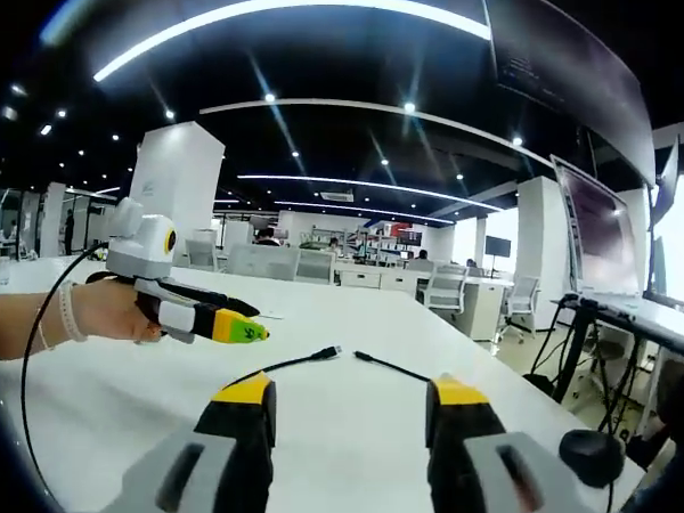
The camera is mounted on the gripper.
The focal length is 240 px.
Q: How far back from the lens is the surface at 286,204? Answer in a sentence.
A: The surface at 286,204 sits 484.3 centimeters from the camera.
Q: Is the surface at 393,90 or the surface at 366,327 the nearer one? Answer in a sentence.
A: Between the surface at 393,90 and the surface at 366,327, the one more in the foreground is the surface at 366,327.
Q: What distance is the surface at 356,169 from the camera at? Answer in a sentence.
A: From the viewpoint of this photo, the surface at 356,169 is 453.3 centimeters away.
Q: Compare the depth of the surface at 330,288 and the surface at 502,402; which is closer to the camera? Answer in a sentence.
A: Between the surface at 330,288 and the surface at 502,402, the lens is nearest to the surface at 502,402.
